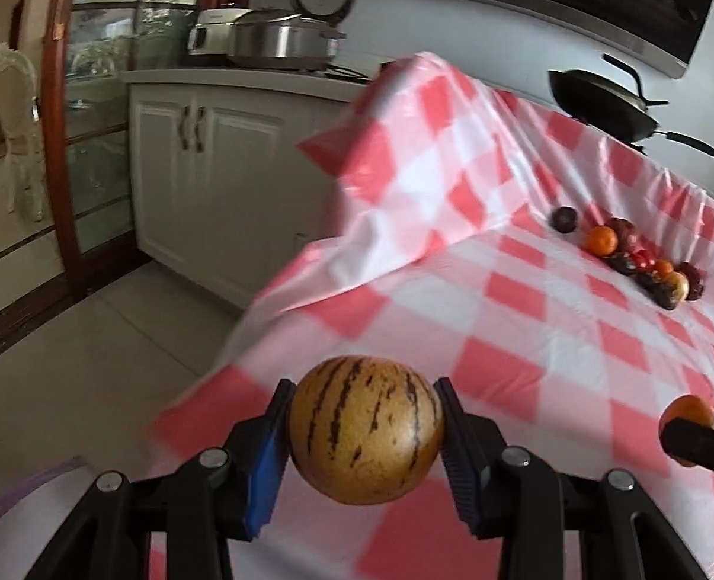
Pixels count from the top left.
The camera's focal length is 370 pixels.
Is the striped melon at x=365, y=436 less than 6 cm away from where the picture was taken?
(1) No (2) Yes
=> 1
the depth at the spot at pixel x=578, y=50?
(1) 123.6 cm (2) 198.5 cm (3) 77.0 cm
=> 3
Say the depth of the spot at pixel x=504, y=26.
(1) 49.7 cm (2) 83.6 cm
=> 2
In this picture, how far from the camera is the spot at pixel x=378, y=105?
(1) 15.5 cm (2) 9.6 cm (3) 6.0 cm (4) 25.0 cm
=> 4
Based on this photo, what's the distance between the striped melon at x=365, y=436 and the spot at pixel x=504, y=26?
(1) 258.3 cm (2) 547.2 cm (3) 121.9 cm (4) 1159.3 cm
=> 3
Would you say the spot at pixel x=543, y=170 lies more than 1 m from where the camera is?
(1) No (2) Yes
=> 1
